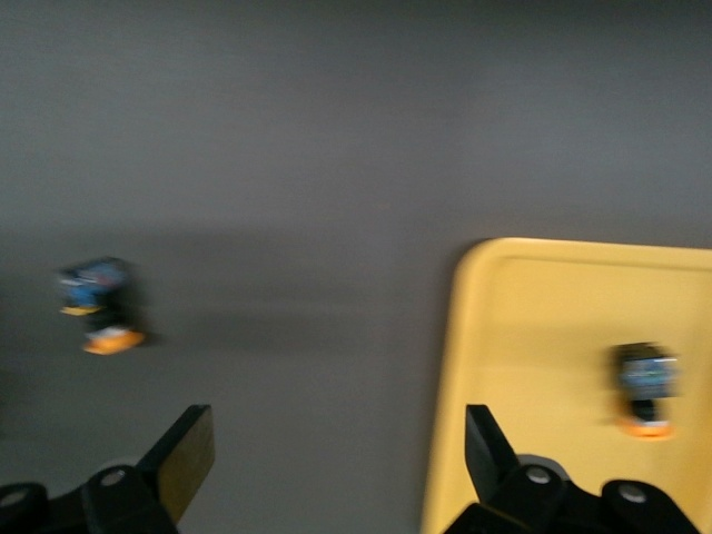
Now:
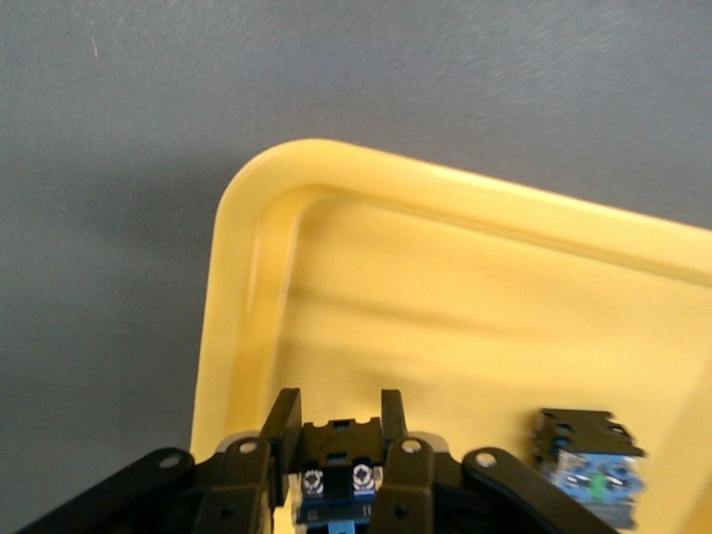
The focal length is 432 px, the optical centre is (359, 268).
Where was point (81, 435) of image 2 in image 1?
[360, 402]
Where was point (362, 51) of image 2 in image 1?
[502, 189]
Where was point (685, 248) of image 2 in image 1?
[668, 255]
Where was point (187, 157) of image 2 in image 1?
[420, 248]
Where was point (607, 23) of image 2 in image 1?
[613, 161]
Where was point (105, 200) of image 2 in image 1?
[378, 274]
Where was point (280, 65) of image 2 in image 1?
[465, 200]
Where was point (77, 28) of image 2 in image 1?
[368, 198]
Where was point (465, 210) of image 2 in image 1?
[564, 255]
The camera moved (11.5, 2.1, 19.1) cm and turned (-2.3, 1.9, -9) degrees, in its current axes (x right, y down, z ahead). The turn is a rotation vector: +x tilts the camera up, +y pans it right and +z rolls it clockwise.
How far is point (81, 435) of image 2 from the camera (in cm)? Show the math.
Same point in image 1: (360, 402)
Lens distortion: small
Corrected for the turn = (360, 402) rotated by (2.3, -1.9, 9) degrees = (326, 381)
Disparity in x = 326 − 81 = 245 px
Pixels from centre = 326 − 359 = -33 px
Depth = (focal length × move right − pixels from centre × move ahead) / disparity = (432 × 11.5 − (-33) × 19.1) / 245 = (4968 − (-630.3)) / 245 = 5598.3 / 245 = 22.9 cm
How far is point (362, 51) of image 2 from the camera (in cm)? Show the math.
Same point in image 1: (502, 189)
Lens distortion: small
Corrected for the turn = (502, 189) rotated by (2.3, -1.9, 9) degrees = (499, 194)
Disparity in y = 194 − 51 = 143 px
Pixels from centre = 194 − 268 = -74 px
Depth = (focal length × move down − pixels from centre × move ahead) / disparity = (432 × 2.1 − (-74) × 19.1) / 143 = (907.2 − (-1413.4)) / 143 = 2320.6 / 143 = 16.2 cm
